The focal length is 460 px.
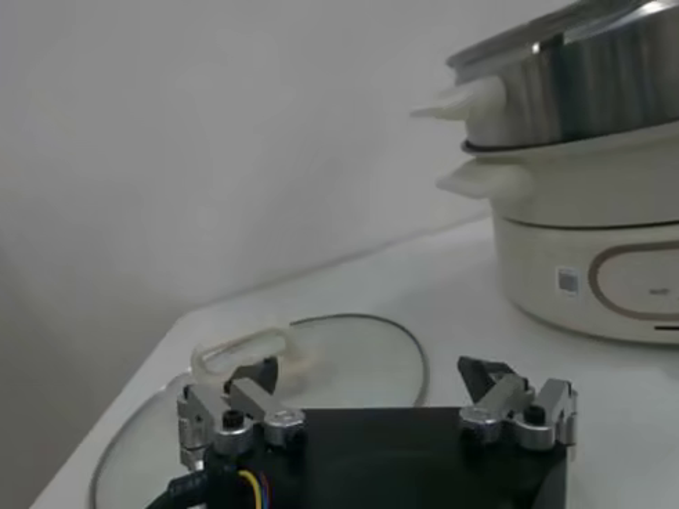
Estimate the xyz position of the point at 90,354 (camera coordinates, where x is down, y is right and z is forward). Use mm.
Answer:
(166, -413, 753)

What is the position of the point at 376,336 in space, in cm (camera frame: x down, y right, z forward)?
(7.9, 3.6, 43.8)

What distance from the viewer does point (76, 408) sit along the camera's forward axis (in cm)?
78.3

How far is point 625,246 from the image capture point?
0.270m

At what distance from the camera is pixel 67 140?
0.647m

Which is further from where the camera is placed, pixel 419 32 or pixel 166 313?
pixel 166 313

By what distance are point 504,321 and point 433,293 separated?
11.1cm

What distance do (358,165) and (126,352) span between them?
0.488 meters

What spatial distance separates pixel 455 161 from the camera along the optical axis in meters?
0.668

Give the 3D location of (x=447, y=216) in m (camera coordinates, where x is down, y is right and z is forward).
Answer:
(-0.058, 0.165, 0.692)

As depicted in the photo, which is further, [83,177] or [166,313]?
[166,313]

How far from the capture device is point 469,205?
684mm

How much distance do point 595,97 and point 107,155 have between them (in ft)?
2.062

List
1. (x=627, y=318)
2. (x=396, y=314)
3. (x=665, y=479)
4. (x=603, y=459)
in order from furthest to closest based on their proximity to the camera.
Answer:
(x=396, y=314) → (x=627, y=318) → (x=603, y=459) → (x=665, y=479)

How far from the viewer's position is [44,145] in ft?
2.128

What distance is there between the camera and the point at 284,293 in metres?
0.661

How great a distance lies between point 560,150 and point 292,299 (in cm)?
42.5

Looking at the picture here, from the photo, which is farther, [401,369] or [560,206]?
[401,369]

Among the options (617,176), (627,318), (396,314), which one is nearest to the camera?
(617,176)

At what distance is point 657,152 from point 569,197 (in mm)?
55

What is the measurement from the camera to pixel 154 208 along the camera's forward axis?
2.234ft

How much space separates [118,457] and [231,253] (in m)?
0.366

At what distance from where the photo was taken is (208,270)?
71.4 cm
